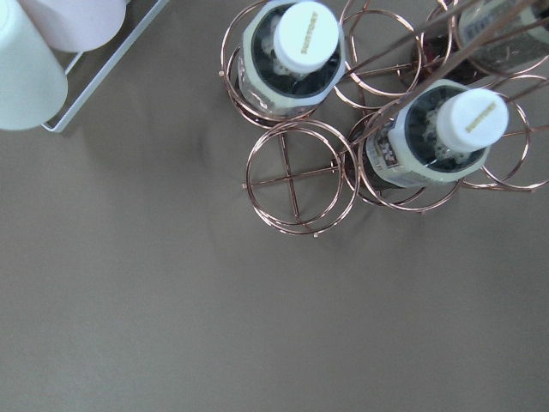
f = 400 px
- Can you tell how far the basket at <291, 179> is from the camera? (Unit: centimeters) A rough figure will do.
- 37 cm
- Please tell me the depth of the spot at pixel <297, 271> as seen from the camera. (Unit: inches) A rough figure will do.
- 15 in
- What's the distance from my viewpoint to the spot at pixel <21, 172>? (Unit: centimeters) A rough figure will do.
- 35 cm
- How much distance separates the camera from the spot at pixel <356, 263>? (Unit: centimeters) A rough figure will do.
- 38 cm
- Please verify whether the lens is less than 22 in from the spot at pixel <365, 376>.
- Yes
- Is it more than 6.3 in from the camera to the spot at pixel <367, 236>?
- Yes
